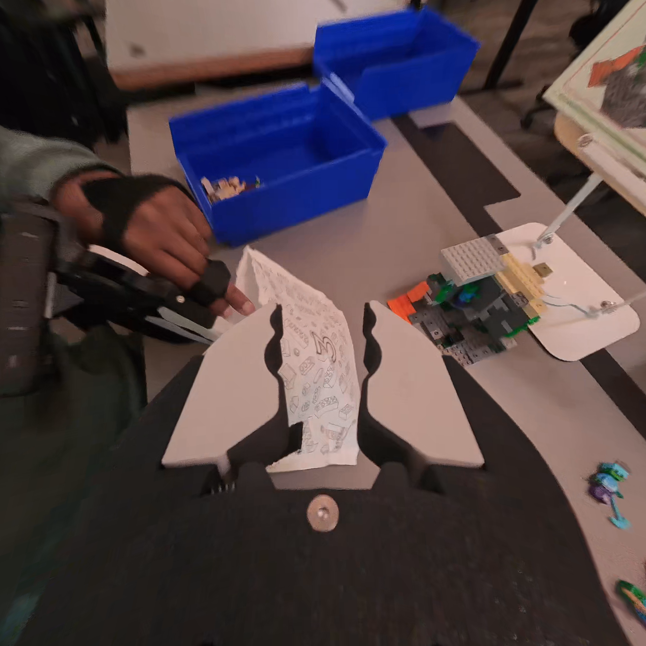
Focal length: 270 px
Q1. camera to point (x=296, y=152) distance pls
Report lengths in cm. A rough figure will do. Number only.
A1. 55

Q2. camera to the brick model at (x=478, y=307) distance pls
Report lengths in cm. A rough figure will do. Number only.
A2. 39

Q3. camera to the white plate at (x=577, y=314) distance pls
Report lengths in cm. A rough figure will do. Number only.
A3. 40

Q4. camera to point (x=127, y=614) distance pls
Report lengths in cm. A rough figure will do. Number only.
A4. 4

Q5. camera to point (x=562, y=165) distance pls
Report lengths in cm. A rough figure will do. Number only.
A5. 166

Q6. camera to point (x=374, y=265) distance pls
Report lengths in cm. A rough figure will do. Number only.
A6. 44

